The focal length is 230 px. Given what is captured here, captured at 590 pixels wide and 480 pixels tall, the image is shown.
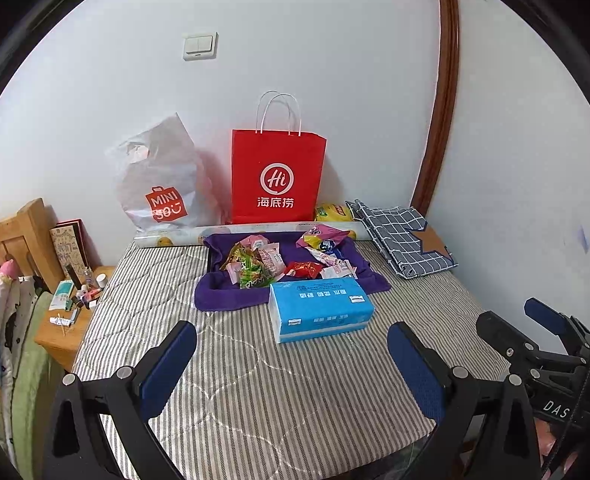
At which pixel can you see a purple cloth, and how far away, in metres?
(228,297), 0.364 metres

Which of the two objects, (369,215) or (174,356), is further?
(369,215)

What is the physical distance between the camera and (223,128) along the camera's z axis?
561 mm

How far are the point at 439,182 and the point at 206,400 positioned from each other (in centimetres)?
92.7

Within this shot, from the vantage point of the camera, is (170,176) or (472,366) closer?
(472,366)

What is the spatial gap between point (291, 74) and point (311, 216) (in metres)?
0.414

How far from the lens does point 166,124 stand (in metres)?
0.385

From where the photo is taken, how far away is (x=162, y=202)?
0.493m

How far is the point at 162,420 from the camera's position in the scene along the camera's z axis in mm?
184

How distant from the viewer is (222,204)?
0.676 meters

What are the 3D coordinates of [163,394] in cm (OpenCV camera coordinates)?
(-5.1, 5.8, 6.3)

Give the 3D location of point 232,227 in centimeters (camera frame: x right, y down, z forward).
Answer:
(-15.2, -3.1, 55.1)

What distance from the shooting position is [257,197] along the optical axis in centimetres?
58.7

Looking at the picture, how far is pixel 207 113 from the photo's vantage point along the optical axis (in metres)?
0.525

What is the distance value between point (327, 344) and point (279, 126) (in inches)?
21.99

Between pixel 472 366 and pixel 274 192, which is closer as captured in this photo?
pixel 472 366

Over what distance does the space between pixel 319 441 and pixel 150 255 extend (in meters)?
0.519

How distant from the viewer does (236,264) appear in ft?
1.438

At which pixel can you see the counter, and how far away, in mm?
(296,391), 259 mm
